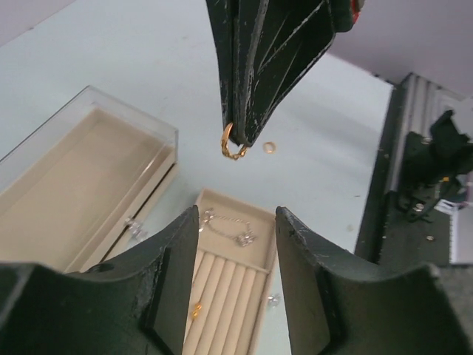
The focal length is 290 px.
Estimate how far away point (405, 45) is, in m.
0.673
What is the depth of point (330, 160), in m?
0.534
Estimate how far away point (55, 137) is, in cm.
36.2
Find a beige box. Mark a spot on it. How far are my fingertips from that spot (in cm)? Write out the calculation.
Where the fingertips would meet: pixel (235, 214), depth ≈ 14.9 cm
Beige box: pixel (99, 162), depth ≈ 39.5 cm
Ahead = object depth - fingertip depth = 39.5 - 14.9 = 24.6 cm
Right of the fingertips ≈ -19.0 cm
Down from the fingertips ≈ -4.2 cm
Straight-line distance = sqrt(ahead^2 + right^2 + down^2) = sqrt(24.6^2 + (-19.0)^2 + (-4.2)^2) = 31.4 cm
